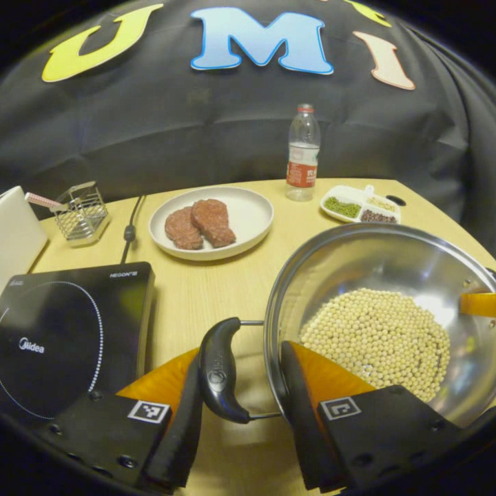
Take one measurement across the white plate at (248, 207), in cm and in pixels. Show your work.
Physical size: about 21.9 cm
Edge pixels: (149, 223), (273, 223)
Size in the image = 273 - 149 = 124 px
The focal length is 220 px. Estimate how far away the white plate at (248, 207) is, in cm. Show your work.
Depth = focal length * physical size / size in the image = 220 * 21.9 / 124 = 38.9 cm
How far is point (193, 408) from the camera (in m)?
0.07
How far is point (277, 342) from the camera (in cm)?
13.3
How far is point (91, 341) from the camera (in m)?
0.16
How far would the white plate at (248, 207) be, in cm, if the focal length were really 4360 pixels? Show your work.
Depth = focal length * physical size / size in the image = 4360 * 21.9 / 124 = 770.0 cm
